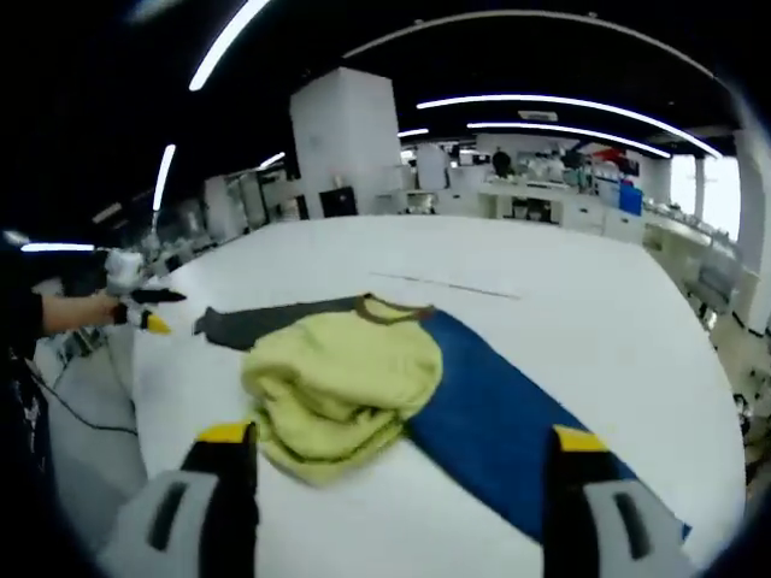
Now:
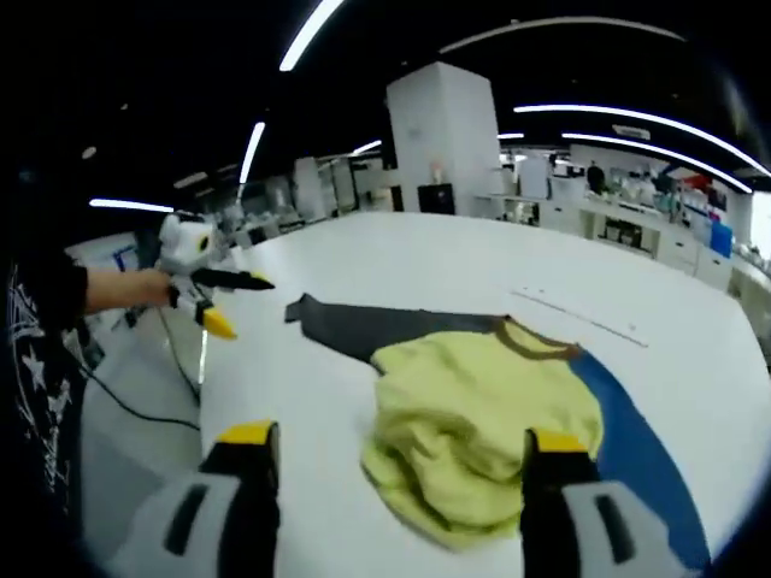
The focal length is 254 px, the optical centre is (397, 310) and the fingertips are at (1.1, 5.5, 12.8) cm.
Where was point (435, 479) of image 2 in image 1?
[283, 422]
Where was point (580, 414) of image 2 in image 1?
[419, 360]
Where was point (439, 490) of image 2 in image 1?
[288, 431]
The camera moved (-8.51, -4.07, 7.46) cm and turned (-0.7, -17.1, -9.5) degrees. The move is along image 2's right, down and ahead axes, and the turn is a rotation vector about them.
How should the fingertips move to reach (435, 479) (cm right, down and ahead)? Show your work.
Match in image 1: (283, 422)
Lens distortion: too large to triangulate
Depth by eye ≈ 16.1 cm
Right of the camera ≈ 2.9 cm
Down from the camera ≈ 12.9 cm
Offset = (right, down, depth) - fingertips = (2.9, 12.9, 16.1) - (1.1, 5.5, 12.8) = (1.8, 7.4, 3.3) cm
If I closed now, would that point be between the fingertips? no
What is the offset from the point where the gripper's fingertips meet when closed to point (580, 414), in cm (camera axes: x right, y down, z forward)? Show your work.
Match in image 1: (419, 360)
Lens distortion: too large to triangulate
Depth by eye ≈ 19.1 cm
Right of the camera ≈ 18.4 cm
Down from the camera ≈ 10.5 cm
Offset = (right, down, depth) - fingertips = (18.4, 10.5, 19.1) - (1.1, 5.5, 12.8) = (17.3, 5.0, 6.3) cm
If I closed now, would that point be between the fingertips? no
